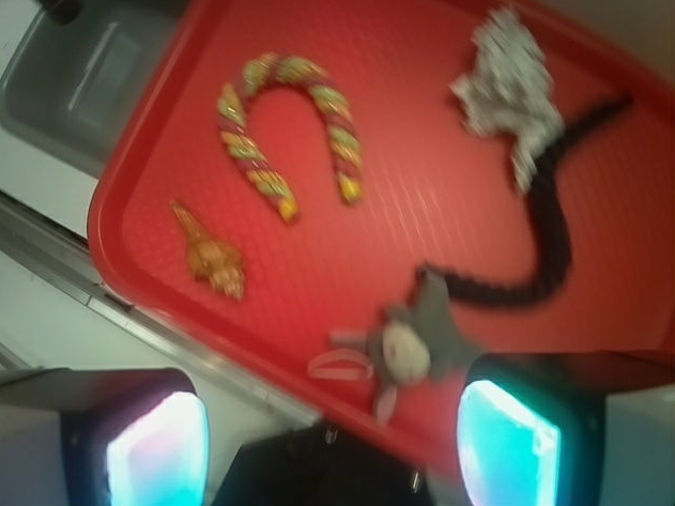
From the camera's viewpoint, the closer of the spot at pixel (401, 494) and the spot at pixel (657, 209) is the spot at pixel (401, 494).
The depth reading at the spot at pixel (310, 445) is 0.21 m.
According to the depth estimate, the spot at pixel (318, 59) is 0.24 m from the camera.
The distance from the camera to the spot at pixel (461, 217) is 0.23 m.
